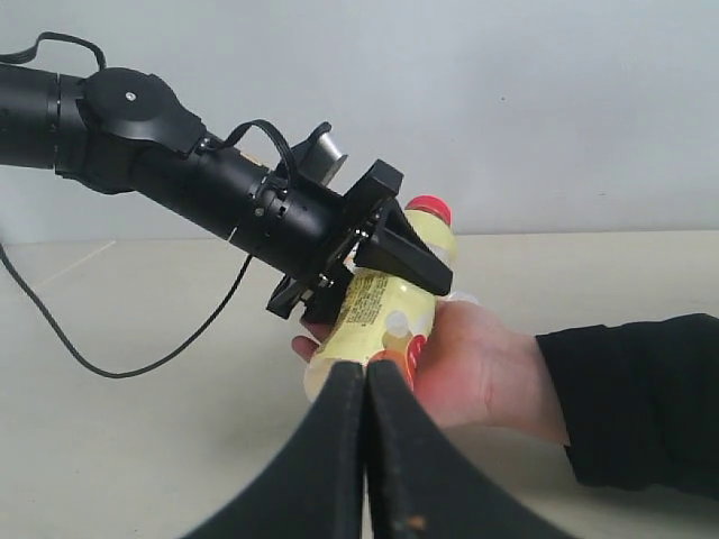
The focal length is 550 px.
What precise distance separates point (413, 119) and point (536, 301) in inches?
10.59

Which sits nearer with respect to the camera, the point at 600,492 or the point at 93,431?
the point at 600,492

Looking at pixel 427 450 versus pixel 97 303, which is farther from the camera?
pixel 97 303

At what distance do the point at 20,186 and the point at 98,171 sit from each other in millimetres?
866

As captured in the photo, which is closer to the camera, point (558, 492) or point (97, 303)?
point (558, 492)

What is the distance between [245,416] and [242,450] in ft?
0.136

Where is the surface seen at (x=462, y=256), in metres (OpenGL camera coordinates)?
(0.125, -0.010, -0.658)

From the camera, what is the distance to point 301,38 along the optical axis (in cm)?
68.0

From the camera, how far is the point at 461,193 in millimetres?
700

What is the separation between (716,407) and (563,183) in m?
0.411

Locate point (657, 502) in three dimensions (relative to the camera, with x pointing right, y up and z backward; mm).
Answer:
(178, -151, -332)

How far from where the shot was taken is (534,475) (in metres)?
0.367

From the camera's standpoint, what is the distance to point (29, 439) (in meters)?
0.533

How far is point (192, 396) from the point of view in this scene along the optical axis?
0.532 meters

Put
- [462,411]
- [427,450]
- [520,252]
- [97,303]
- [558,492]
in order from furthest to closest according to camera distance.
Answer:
[97,303] → [520,252] → [558,492] → [462,411] → [427,450]

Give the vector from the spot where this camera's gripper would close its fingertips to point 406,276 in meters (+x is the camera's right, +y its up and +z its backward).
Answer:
(0.026, 0.017, -0.195)

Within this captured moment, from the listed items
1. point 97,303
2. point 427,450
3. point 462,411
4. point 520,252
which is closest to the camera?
point 427,450

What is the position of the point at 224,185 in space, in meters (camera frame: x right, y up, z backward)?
(-0.078, 0.036, -0.323)

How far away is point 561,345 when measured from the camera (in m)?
0.314

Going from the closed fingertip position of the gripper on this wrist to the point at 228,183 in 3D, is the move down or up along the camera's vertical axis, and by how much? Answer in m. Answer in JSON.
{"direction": "up", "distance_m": 0.071}

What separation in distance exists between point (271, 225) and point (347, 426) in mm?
247

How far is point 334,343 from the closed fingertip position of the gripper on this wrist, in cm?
16.7

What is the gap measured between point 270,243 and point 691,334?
9.21 inches

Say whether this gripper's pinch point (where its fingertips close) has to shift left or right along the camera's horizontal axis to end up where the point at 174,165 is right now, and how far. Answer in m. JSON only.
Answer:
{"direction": "left", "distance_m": 0.106}

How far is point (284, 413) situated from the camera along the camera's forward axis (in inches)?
18.86

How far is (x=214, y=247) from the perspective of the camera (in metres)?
0.876

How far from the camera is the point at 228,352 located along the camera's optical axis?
589mm
